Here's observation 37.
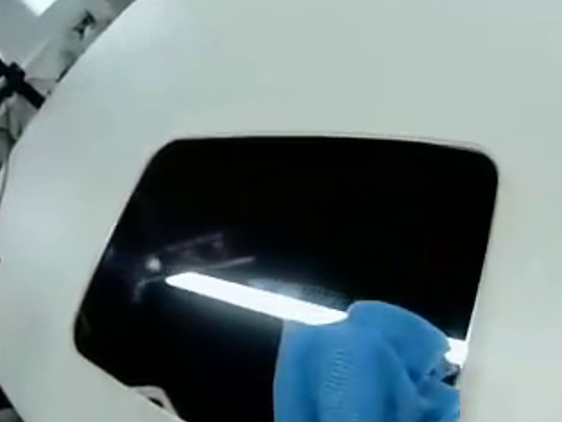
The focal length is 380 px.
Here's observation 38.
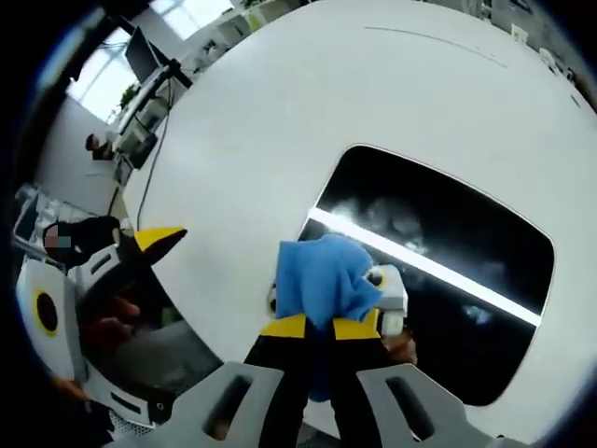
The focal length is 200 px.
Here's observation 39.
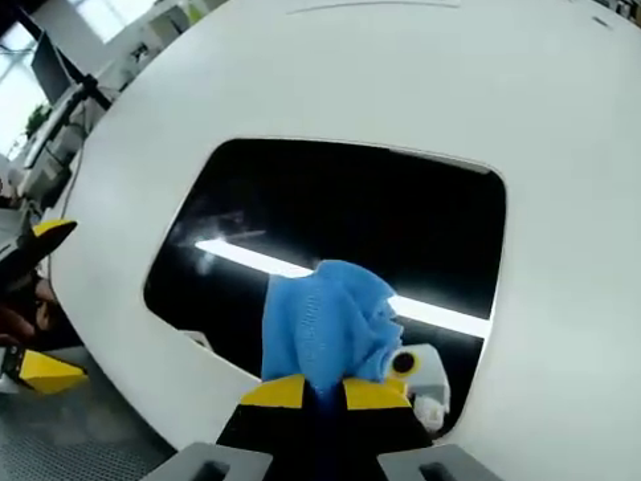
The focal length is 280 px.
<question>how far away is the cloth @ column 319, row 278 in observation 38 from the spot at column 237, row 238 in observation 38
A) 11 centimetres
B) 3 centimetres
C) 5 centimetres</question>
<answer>A</answer>
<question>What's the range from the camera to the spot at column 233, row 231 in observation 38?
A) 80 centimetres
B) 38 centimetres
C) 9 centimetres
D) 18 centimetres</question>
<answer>D</answer>
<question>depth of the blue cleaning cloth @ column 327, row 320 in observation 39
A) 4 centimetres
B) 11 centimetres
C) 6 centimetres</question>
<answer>B</answer>
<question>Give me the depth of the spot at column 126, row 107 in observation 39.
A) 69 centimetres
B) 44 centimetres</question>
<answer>B</answer>
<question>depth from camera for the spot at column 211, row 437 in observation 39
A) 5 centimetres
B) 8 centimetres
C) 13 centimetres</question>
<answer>C</answer>
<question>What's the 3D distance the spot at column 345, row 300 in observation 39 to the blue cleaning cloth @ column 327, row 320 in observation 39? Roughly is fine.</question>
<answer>1 centimetre</answer>
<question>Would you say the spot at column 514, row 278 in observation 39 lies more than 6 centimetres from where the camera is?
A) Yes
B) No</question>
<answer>A</answer>
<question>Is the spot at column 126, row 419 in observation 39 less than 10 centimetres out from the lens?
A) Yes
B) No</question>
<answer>B</answer>
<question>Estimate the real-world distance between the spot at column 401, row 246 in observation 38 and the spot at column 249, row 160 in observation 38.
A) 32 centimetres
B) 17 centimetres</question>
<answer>B</answer>
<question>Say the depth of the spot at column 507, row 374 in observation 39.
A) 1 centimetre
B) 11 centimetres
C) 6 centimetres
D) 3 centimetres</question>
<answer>B</answer>
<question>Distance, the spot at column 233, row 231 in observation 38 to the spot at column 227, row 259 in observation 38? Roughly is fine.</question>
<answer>3 centimetres</answer>
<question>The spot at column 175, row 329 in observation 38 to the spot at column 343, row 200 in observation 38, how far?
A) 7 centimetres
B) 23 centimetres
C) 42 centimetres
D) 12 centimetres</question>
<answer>B</answer>
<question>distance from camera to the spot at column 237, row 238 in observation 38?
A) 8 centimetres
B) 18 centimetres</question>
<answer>B</answer>
